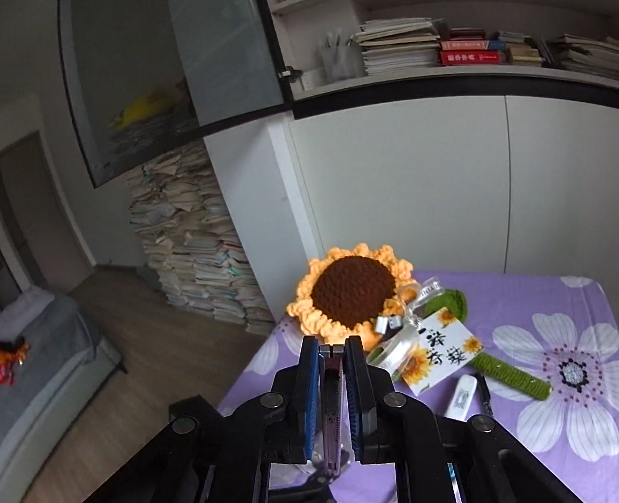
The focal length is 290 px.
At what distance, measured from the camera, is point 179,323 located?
149.4 centimetres

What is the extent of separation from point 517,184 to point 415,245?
1.022ft

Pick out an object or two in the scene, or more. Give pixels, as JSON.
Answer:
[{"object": "slim metal utility knife", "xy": [332, 418]}]

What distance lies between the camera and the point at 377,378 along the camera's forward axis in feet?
0.282

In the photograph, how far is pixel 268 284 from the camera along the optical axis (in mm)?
969

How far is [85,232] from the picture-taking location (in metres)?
2.757

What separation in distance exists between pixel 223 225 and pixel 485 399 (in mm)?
975

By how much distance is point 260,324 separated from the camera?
1.243 meters

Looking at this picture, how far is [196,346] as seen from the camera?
4.232 ft

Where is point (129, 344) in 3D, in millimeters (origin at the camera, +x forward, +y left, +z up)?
(1438, 1101, -537)

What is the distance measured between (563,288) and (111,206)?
2.845 meters

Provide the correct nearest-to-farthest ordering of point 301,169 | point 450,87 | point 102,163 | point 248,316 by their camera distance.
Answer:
point 102,163 < point 450,87 < point 301,169 < point 248,316

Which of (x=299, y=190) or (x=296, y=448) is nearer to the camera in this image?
(x=296, y=448)

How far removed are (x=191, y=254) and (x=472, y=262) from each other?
1.147 m

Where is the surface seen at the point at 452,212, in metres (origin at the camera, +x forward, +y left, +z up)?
(0.627, -0.339, 0.098)

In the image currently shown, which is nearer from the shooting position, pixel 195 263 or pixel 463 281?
pixel 463 281

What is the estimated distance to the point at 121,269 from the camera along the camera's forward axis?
8.565 ft

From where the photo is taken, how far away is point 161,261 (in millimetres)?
1459
